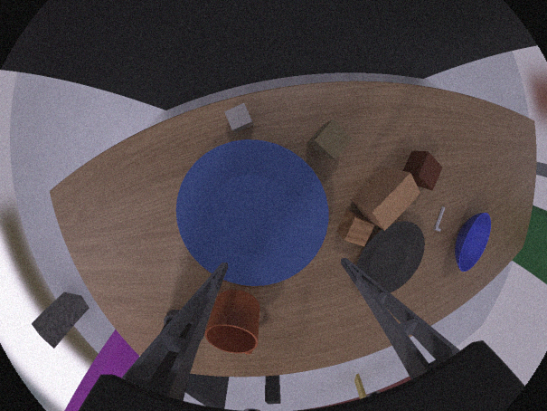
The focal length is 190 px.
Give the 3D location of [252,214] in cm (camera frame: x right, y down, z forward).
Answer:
(-2.8, 1.1, 25.4)

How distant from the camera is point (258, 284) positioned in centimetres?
26.3

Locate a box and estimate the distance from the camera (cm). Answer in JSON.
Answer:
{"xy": [387, 196], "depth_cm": 19.1}

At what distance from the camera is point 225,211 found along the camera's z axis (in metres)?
0.25

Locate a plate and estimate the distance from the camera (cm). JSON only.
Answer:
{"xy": [252, 212], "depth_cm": 25.4}

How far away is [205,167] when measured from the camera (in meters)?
0.22

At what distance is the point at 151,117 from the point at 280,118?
1156 millimetres

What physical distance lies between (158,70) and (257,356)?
956 mm

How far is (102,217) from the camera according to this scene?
25.7 centimetres

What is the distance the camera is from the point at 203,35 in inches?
15.69

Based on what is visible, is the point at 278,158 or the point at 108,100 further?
the point at 108,100

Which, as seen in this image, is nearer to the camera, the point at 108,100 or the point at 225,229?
the point at 225,229

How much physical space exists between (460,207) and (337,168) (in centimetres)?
30.9

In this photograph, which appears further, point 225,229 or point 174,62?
point 174,62

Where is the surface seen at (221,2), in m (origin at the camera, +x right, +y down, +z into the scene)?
(-0.131, -0.506, 0.270)

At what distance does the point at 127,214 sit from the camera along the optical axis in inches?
10.08

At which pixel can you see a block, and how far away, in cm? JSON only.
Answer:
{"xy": [355, 228], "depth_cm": 23.0}

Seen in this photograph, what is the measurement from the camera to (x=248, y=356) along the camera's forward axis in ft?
1.15

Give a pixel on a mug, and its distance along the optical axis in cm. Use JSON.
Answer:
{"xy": [237, 315], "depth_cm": 23.8}

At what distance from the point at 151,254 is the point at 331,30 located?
2.778 feet

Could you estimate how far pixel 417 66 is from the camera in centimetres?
69.1

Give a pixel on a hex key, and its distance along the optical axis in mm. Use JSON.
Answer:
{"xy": [438, 220], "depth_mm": 261}
